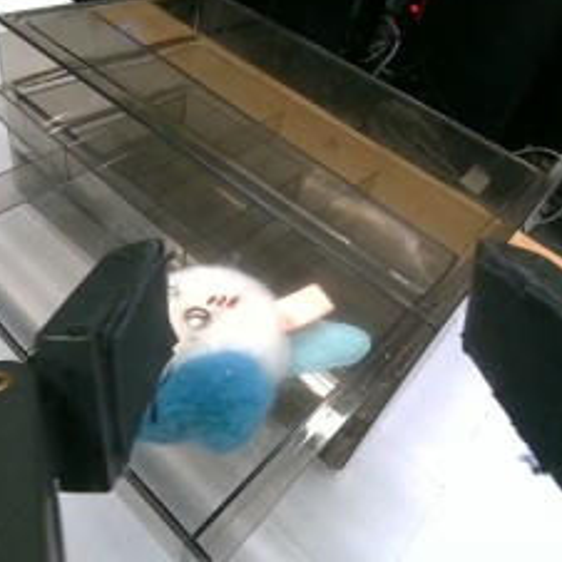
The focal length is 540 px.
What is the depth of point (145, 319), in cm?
8.5
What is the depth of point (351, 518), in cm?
22.2
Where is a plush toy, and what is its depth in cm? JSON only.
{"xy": [254, 339], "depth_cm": 14.7}
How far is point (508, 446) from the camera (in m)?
0.26
